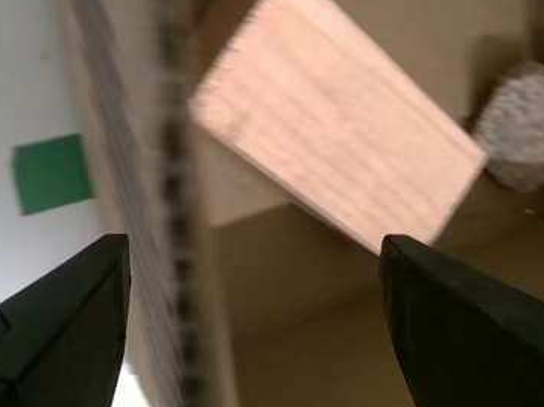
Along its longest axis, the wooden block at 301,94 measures one hundred thirty-three millimetres.
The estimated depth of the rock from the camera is two hundred eighty-seven millimetres.
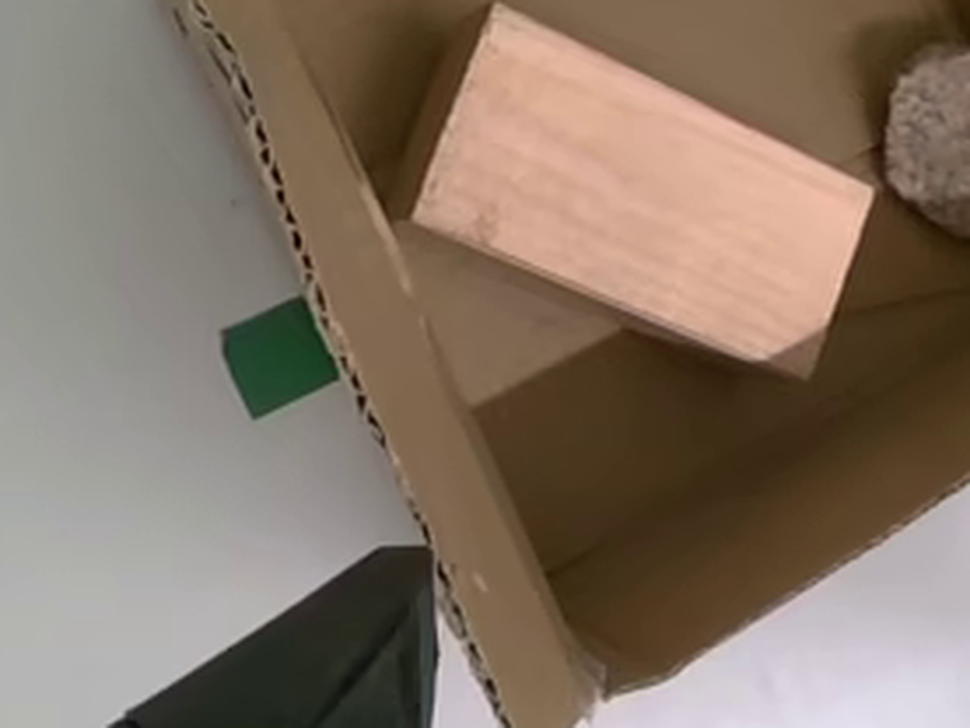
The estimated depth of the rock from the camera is four hundred forty-seven millimetres.
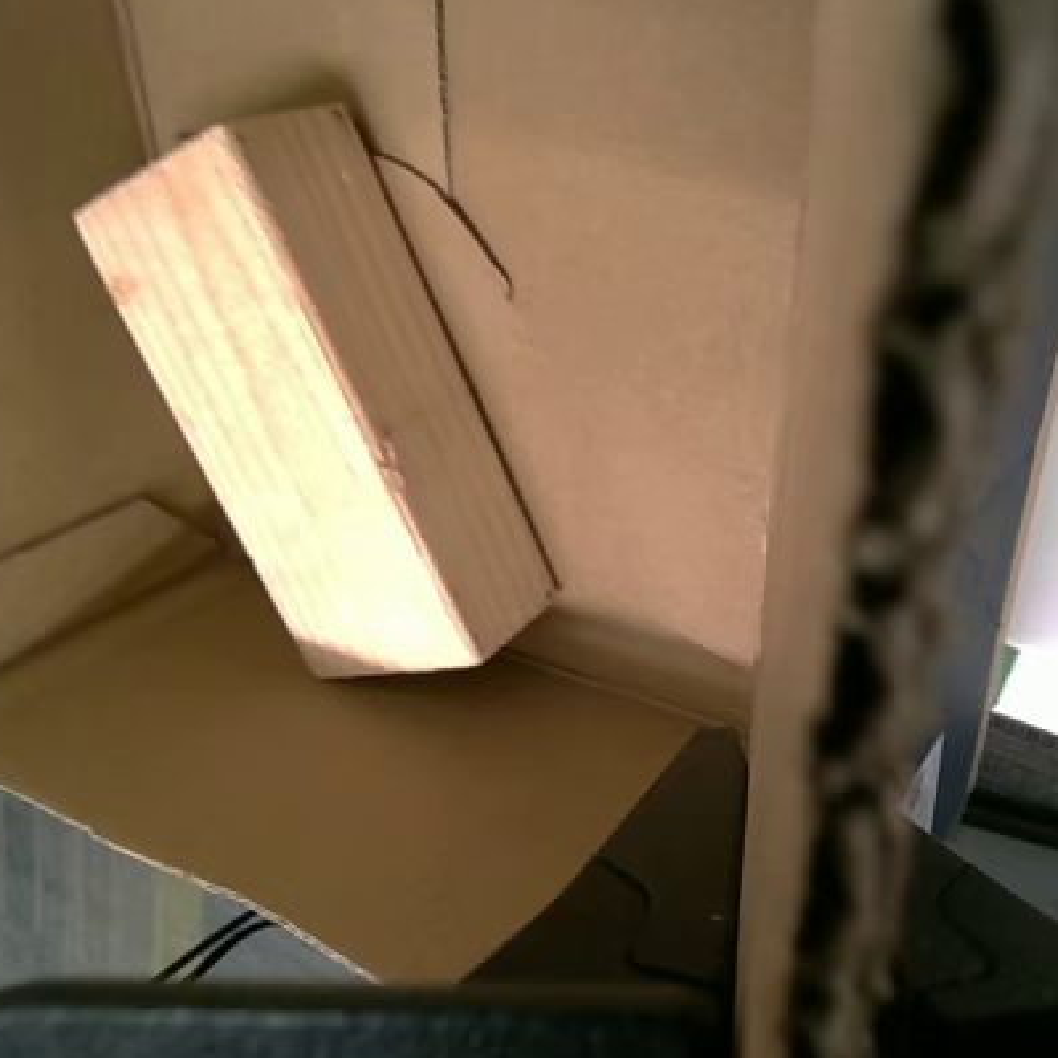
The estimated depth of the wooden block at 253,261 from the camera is two hundred twelve millimetres.
